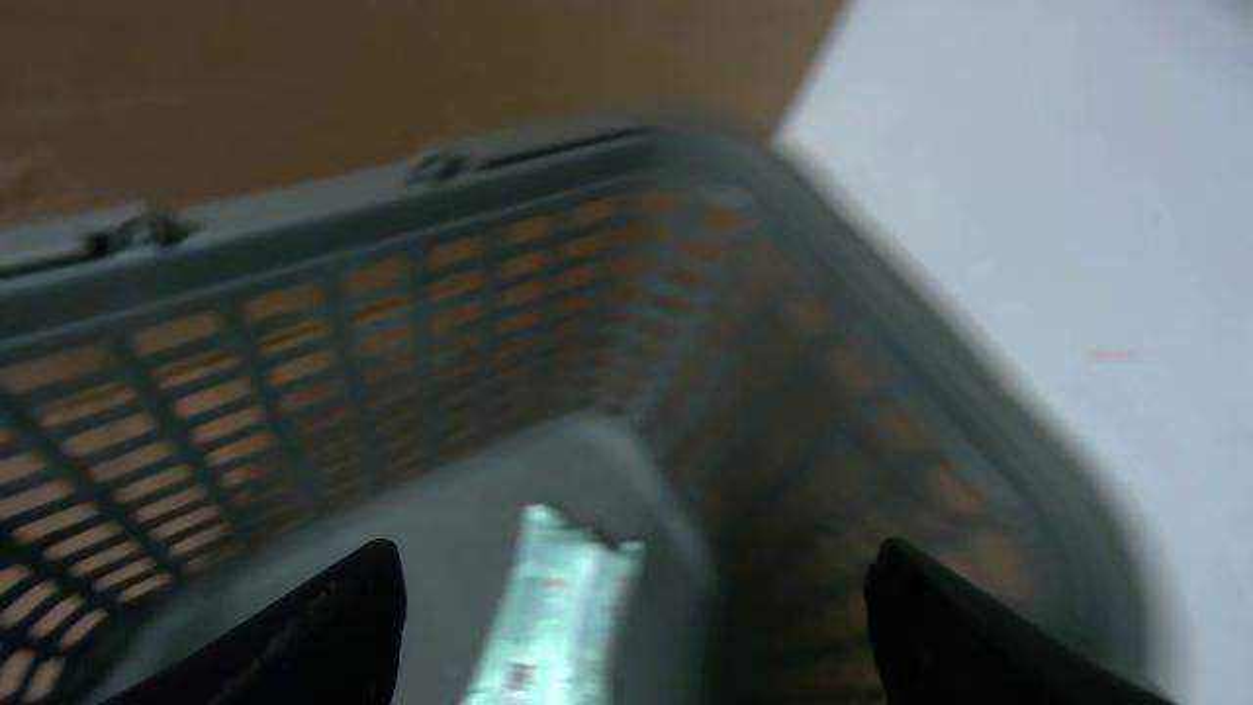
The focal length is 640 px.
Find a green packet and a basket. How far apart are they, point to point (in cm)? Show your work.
Green packet: pixel (545, 662), depth ≈ 36.2 cm
Basket: pixel (568, 316), depth ≈ 36.7 cm
Gap in the image plane ≈ 19.9 cm
Depth gap = 36.7 - 36.2 = 0.5 cm
Total distance = sqrt(gap in the image plane^2 + depth gap^2) = sqrt(19.9^2 + 0.5^2) = 19.9 cm
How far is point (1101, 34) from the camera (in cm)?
41.8
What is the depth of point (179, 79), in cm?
30.7
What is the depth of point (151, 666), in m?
0.34
